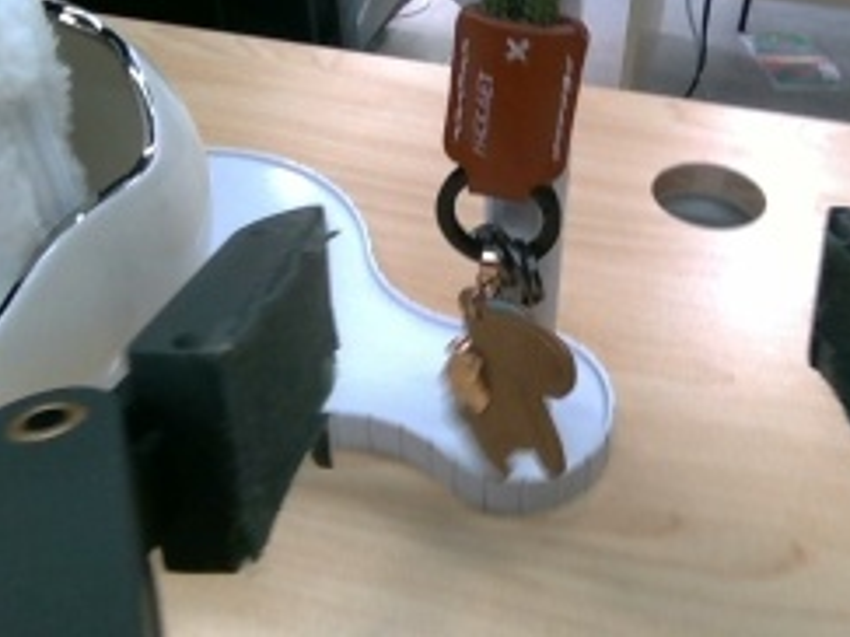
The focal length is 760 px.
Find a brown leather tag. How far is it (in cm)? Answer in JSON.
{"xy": [515, 61], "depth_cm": 13.7}
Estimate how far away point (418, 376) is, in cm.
23.3
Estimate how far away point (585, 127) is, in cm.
38.2
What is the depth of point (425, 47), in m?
1.79
